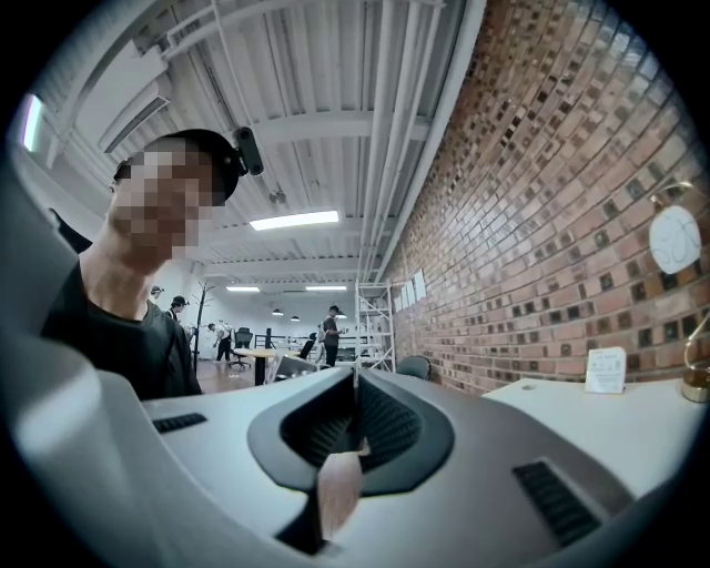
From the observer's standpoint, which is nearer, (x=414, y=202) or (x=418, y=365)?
(x=418, y=365)

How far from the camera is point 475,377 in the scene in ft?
2.62

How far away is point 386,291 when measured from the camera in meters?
3.31

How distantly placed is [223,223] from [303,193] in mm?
1877

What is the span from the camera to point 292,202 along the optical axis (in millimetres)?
2438

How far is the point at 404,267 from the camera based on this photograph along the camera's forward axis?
7.382 feet

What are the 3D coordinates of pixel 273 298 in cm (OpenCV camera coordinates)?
(-238.8, 50.4, 467.3)

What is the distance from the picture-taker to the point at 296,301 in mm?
4684

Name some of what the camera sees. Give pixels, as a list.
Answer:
- card stand (606, 369)

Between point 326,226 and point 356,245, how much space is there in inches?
44.55

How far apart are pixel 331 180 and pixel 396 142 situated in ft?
3.75

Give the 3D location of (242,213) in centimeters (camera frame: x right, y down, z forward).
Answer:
(-199.0, -122.1, 254.6)

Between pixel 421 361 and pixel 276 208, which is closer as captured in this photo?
pixel 421 361

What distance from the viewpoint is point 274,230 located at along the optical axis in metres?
2.90

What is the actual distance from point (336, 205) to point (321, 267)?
201.3 centimetres

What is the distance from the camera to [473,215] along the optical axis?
84.5 centimetres

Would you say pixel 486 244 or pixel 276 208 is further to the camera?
pixel 276 208

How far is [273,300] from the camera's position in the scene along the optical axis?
466.9 cm
